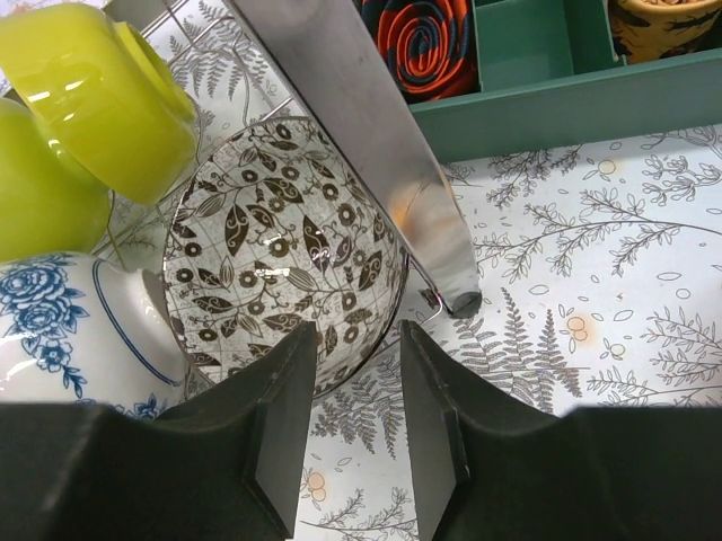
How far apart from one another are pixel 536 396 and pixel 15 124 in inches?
12.25

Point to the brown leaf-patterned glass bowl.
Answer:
[283, 254]

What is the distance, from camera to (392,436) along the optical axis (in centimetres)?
26.0

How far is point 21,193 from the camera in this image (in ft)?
0.73

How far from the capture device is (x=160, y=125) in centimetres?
22.4

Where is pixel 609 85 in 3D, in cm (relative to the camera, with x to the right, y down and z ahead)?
(10.7, -8.2, 18.9)

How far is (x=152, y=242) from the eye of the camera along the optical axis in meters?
0.33

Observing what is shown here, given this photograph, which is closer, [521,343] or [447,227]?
[447,227]

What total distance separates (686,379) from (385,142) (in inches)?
8.70

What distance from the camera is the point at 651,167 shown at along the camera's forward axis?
0.25 meters

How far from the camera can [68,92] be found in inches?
7.72

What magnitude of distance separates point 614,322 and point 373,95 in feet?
0.69

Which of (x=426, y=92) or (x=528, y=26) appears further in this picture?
(x=528, y=26)

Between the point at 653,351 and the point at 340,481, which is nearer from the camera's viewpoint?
the point at 653,351

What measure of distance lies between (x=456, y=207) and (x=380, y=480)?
0.628 ft

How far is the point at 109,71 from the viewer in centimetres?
20.2

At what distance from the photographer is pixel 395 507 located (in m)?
0.25

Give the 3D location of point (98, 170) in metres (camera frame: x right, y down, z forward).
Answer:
(-0.128, -0.051, 0.214)
